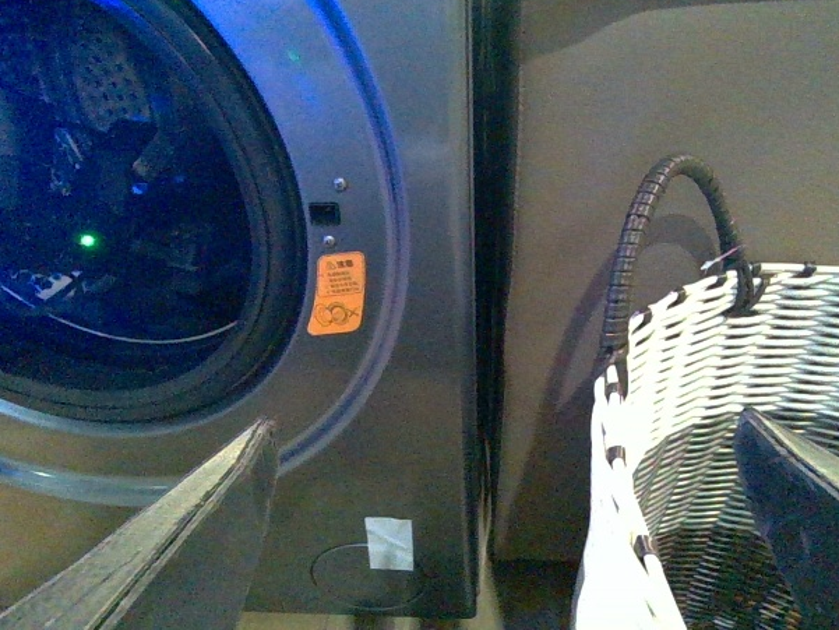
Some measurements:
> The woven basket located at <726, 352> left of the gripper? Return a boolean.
False
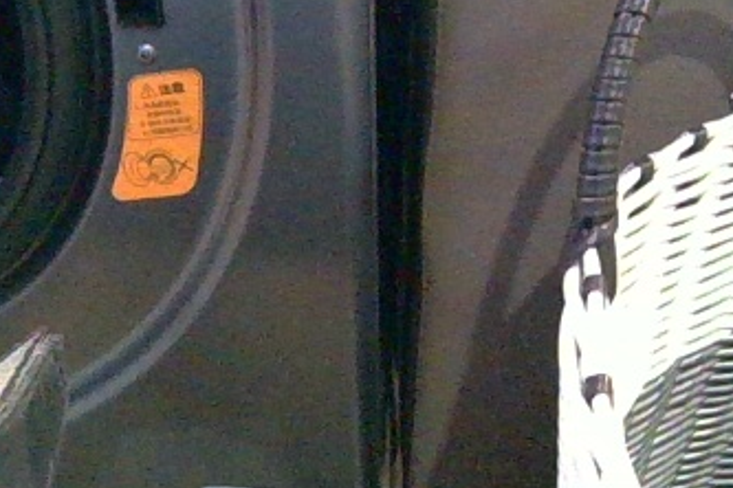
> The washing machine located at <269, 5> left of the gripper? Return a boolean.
True
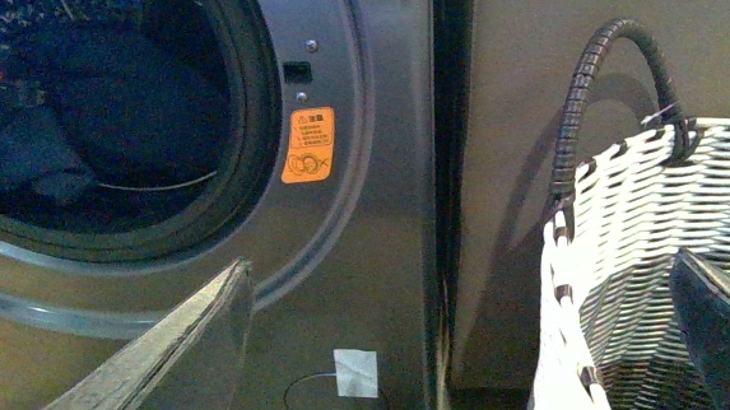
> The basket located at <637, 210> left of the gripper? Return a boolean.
False
